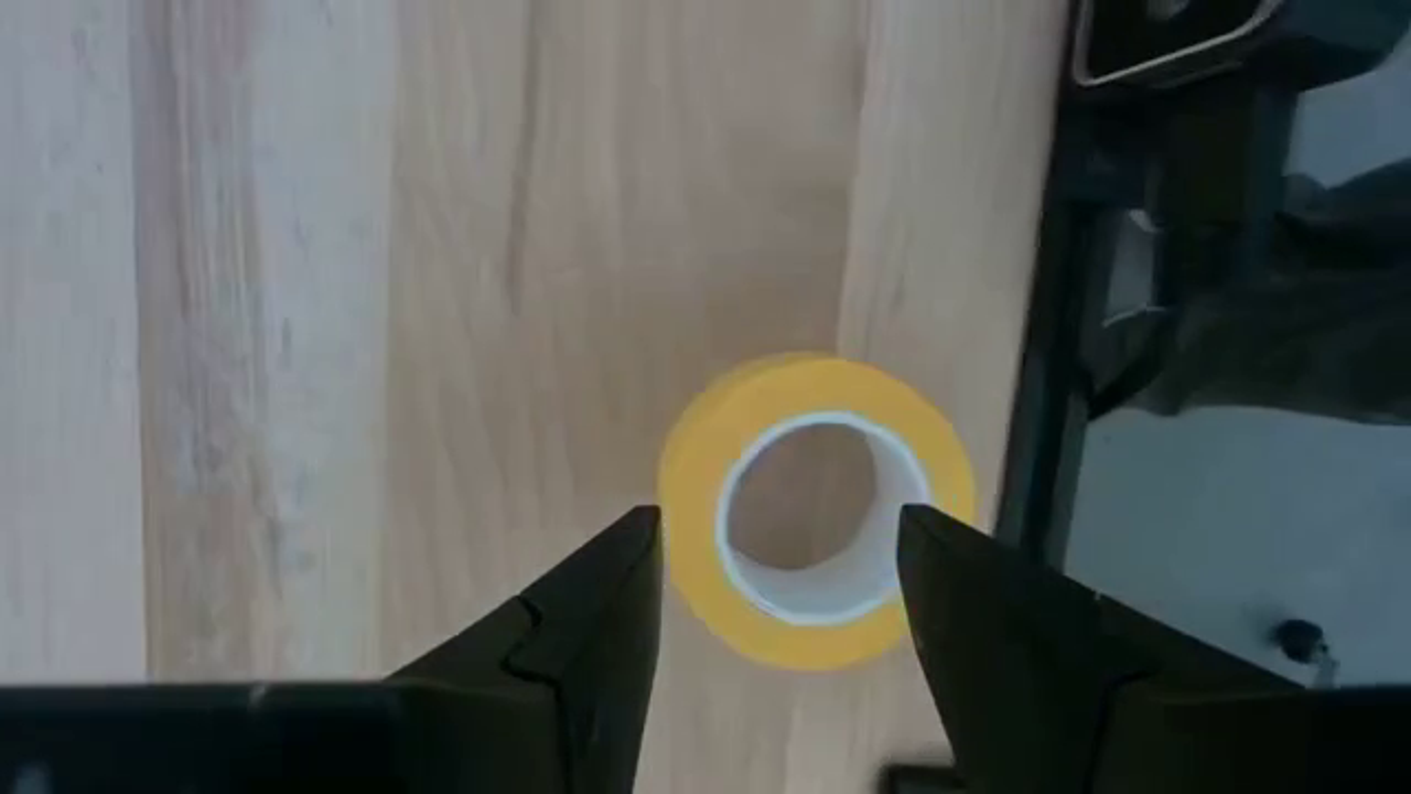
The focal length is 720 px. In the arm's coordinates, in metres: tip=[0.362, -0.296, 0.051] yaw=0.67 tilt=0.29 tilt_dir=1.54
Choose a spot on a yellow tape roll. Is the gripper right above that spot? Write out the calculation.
Yellow tape roll: pixel (816, 512)
Spot straight below the gripper: (738, 487)
Error right in the picture ≈ 0.024 m
Error up in the picture ≈ -0.013 m
Picture right, in the arm's axes = (cos(yaw), sin(yaw)) = (cos(0.67), sin(0.67)) = (0.784, 0.621)
Picture up, in the arm's axes = (-sin(yaw), cos(yaw)) = (-0.621, 0.784)
Move = error right × picture right + error up × picture up = 0.024 × (0.784, 0.621) + (-0.013) × (-0.621, 0.784) = (0.027, 0.005) m
Target = tip + move = (0.362, -0.296) + (0.027, 0.005) = (0.389, -0.291) m
Distance to move = √(0.027² + 0.005²) = 0.027 m
Lined up (within 0.02 m)? 0.027 ≥ 0.02, so no
